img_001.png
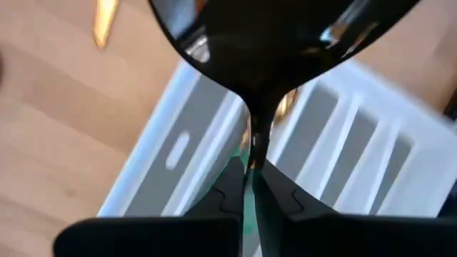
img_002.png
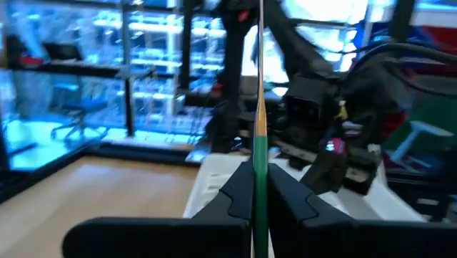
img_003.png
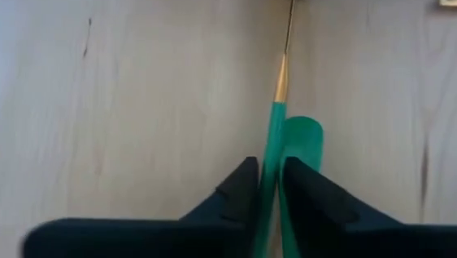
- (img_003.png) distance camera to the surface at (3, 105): 0.11 m.
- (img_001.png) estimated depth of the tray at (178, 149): 0.25 m.
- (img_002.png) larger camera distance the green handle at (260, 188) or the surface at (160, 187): The surface at (160, 187).
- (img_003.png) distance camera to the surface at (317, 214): 0.07 m.
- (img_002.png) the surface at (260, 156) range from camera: 0.09 m.
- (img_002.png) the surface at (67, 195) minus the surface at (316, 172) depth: 0.19 m.
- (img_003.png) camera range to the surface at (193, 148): 0.10 m.
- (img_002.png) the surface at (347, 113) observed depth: 0.30 m.
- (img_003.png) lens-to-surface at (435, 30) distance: 0.10 m.
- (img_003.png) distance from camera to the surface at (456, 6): 0.10 m.
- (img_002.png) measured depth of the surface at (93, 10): 2.94 m.
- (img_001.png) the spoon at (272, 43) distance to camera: 0.07 m.
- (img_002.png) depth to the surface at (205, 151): 0.66 m.
